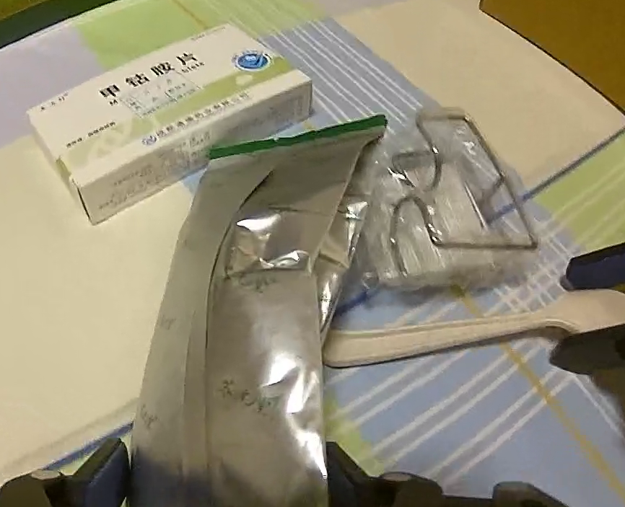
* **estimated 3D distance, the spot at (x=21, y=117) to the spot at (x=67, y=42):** 3 in.
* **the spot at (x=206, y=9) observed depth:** 13 in.
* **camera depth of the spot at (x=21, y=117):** 10 in.
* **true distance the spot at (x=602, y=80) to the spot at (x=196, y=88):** 10 in.
